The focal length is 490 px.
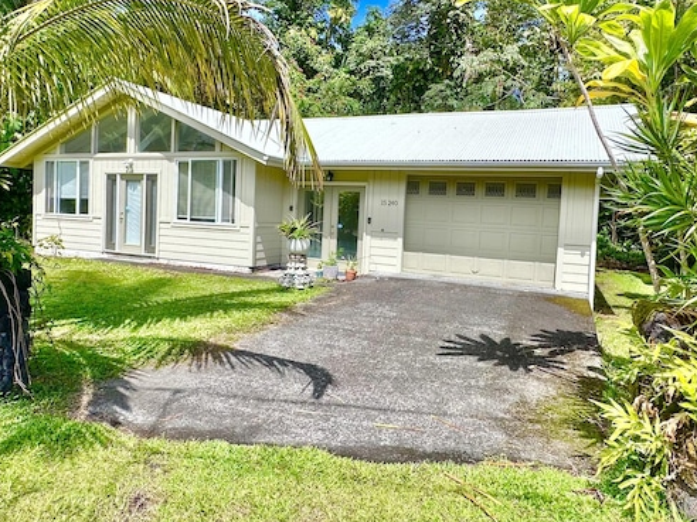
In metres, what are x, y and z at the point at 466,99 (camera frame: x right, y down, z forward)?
(5.10, -7.00, 21.06)

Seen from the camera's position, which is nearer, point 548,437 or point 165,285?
point 548,437

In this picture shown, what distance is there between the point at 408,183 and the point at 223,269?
4.78 m

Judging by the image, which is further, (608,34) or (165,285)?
(165,285)

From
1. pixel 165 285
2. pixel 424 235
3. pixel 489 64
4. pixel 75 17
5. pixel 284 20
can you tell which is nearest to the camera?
pixel 75 17

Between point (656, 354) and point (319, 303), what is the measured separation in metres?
5.83

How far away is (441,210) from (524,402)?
7211 mm

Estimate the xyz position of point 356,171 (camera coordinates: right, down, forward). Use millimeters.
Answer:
(177, -2079, 11356)

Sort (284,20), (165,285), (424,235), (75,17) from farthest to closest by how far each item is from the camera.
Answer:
(284,20), (424,235), (165,285), (75,17)

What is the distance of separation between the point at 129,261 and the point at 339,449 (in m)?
10.5

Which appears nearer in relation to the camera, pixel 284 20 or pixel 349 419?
pixel 349 419

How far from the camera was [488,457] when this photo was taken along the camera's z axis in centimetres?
345

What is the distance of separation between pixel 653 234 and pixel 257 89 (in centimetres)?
351

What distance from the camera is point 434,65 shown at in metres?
23.3

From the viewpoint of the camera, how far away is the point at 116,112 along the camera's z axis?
212 inches

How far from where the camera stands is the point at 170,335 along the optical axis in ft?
19.5

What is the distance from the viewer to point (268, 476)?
3.08 metres

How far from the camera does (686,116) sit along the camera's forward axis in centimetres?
340

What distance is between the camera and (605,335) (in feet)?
23.0

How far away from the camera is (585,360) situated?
226 inches

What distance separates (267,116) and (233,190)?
6600mm

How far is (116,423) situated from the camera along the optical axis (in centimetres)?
380

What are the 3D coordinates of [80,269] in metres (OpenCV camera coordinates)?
(-5.93, 0.18, 10.86)
